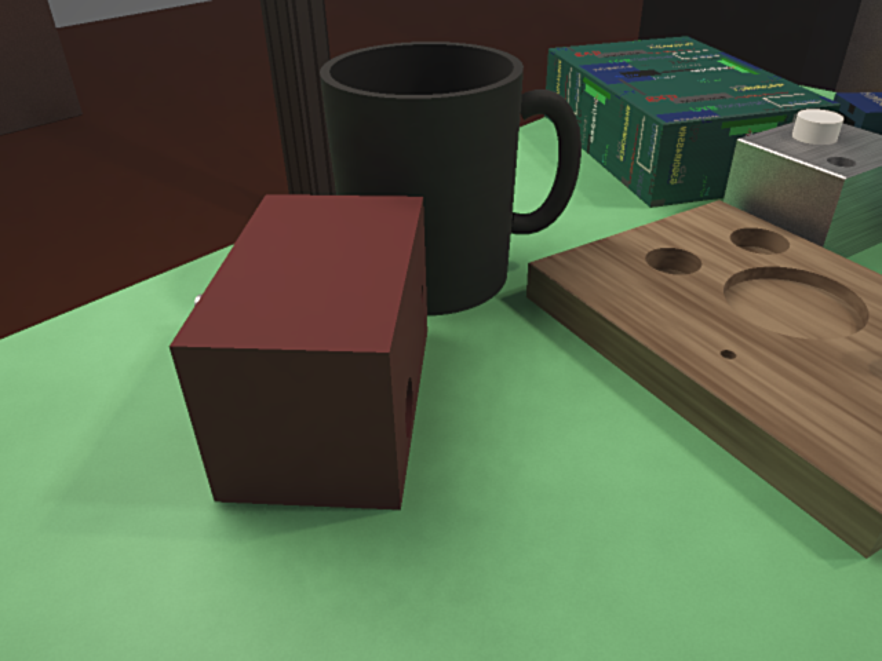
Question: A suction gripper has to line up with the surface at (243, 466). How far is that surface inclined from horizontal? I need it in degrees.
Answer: 90°

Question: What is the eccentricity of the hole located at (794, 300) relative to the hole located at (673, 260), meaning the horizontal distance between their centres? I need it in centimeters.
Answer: 5.1 cm

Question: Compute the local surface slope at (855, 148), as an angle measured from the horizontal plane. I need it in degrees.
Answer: 0°

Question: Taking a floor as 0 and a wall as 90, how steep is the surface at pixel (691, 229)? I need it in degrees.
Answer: 0°

